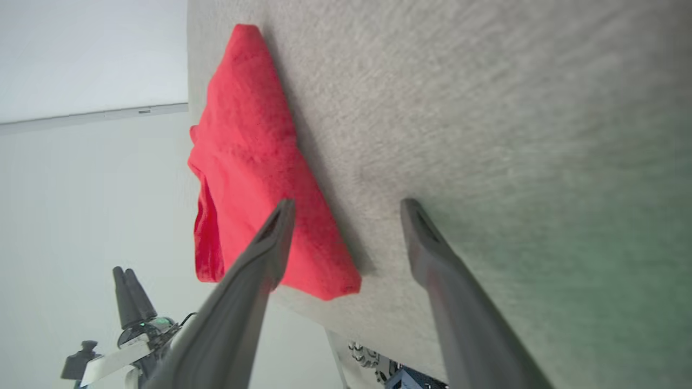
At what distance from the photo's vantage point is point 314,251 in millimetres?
149

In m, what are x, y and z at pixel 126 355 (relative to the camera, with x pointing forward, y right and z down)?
(0.307, -0.265, 0.200)

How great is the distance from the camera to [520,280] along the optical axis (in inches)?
3.42

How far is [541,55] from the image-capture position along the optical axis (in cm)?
6.4

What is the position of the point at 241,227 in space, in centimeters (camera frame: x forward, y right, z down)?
(19.7, -7.7, 2.7)

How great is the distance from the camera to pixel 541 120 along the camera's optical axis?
0.223 feet

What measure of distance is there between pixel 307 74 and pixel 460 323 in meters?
0.13

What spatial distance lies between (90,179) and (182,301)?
1.638 ft

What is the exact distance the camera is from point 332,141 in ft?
0.47

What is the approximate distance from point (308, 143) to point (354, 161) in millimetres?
42

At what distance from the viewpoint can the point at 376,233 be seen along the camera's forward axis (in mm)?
138

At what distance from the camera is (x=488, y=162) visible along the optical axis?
0.268 ft

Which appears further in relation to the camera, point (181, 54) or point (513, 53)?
point (181, 54)

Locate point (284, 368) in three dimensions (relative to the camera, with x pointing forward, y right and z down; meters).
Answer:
(1.008, -0.232, 0.686)

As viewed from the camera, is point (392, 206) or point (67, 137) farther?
point (67, 137)

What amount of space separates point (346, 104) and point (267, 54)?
0.08 metres

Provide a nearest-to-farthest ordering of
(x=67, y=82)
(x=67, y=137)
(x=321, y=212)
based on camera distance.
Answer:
(x=321, y=212) < (x=67, y=82) < (x=67, y=137)

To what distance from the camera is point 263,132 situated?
0.16 meters

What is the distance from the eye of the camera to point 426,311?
128 mm

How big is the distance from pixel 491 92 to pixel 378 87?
44 millimetres

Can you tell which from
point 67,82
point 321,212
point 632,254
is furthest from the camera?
point 67,82

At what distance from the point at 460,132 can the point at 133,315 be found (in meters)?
0.44

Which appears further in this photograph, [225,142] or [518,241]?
[225,142]
